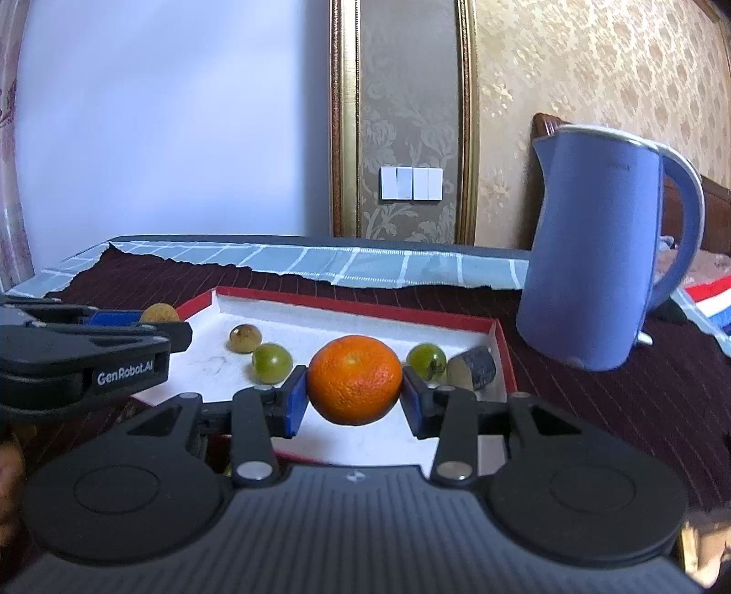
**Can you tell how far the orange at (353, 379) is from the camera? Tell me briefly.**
In camera coordinates, the orange at (353, 379) has a depth of 122mm.

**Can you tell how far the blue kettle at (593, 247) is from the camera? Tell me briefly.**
In camera coordinates, the blue kettle at (593, 247) has a depth of 252mm.

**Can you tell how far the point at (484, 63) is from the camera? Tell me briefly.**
In camera coordinates, the point at (484, 63) has a depth of 804mm.

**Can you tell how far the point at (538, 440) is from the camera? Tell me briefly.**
In camera coordinates, the point at (538, 440) has a depth of 62mm.

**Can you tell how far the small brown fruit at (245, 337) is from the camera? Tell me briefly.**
In camera coordinates, the small brown fruit at (245, 337) has a depth of 303mm.

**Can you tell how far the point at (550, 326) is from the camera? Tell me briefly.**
In camera coordinates, the point at (550, 326) has a depth of 300mm.

